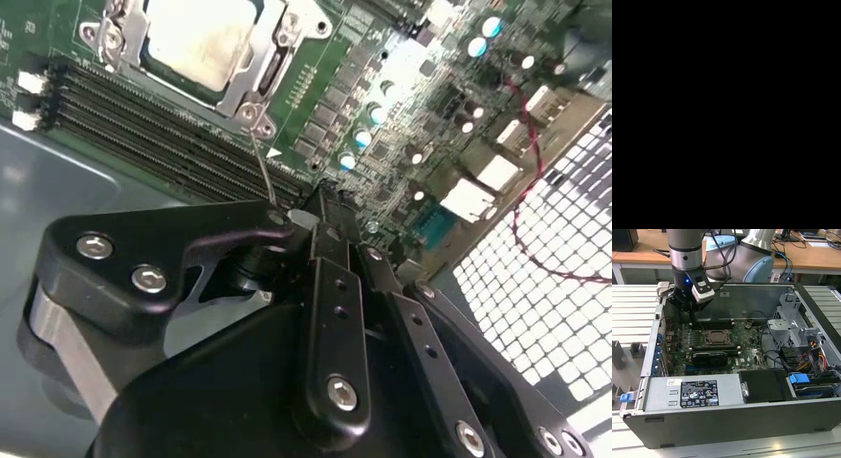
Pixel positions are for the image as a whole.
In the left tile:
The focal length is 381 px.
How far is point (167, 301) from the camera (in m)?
0.067
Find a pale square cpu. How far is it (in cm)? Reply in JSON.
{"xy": [196, 39], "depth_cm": 17.0}
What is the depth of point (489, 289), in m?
0.171
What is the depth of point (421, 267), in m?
0.213
